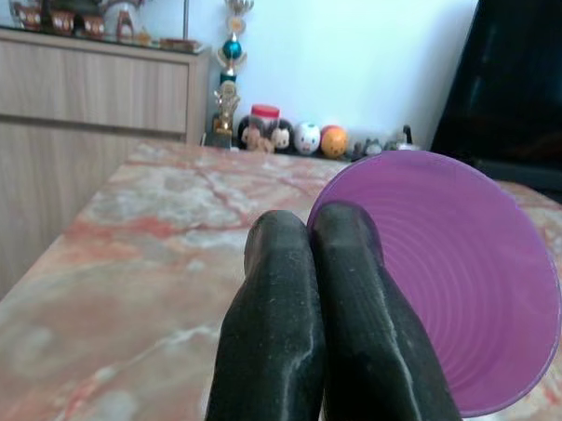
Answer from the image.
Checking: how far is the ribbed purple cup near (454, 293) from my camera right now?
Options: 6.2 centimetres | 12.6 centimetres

12.6 centimetres

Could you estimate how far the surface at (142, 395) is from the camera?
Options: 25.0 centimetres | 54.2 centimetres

25.0 centimetres

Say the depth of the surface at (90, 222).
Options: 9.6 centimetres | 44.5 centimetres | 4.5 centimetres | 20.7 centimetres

44.5 centimetres

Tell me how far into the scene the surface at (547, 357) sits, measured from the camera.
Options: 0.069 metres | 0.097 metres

0.097 metres

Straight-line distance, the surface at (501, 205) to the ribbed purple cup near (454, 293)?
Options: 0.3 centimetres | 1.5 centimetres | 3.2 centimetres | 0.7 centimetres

3.2 centimetres

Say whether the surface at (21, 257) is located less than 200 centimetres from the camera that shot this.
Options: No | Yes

Yes

